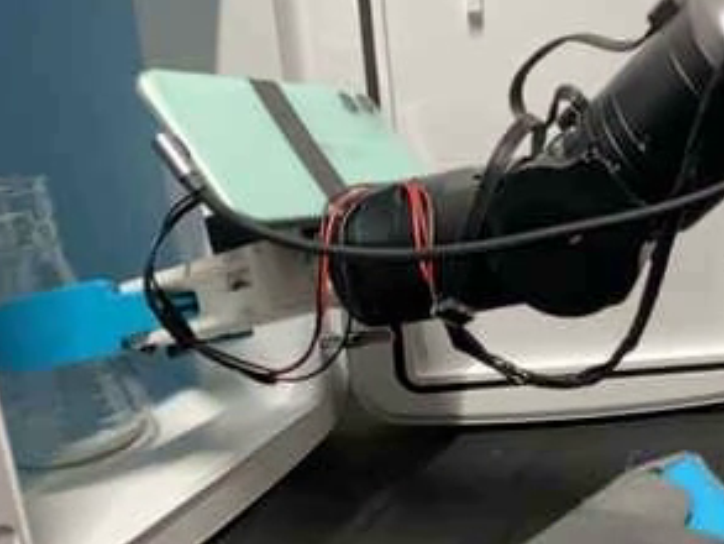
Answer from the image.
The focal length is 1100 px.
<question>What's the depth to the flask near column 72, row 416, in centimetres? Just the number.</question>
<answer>57.1</answer>
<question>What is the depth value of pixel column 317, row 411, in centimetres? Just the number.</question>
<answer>61.8</answer>
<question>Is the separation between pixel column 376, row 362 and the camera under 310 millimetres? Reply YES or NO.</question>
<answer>NO.</answer>
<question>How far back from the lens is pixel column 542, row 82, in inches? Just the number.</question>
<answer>22.5</answer>
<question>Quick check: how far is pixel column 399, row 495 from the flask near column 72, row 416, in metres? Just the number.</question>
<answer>0.165</answer>
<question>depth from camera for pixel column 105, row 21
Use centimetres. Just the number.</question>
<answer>61.6</answer>
